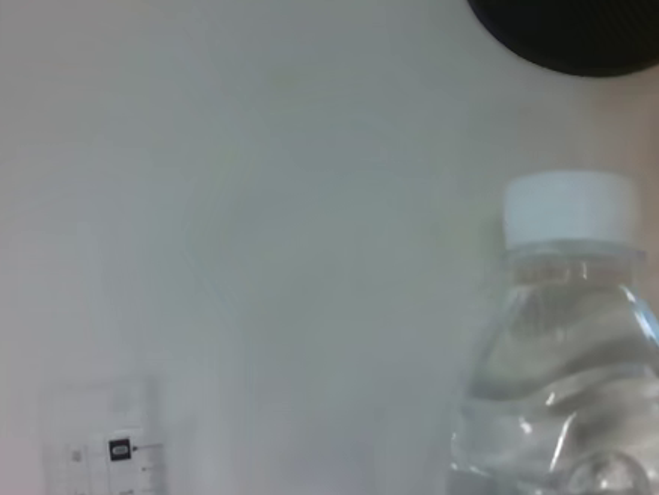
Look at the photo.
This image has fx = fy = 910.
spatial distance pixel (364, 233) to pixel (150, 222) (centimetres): 5.8
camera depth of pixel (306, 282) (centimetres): 24.6
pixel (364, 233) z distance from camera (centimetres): 24.8
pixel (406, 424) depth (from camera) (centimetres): 23.9
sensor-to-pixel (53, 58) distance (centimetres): 25.9
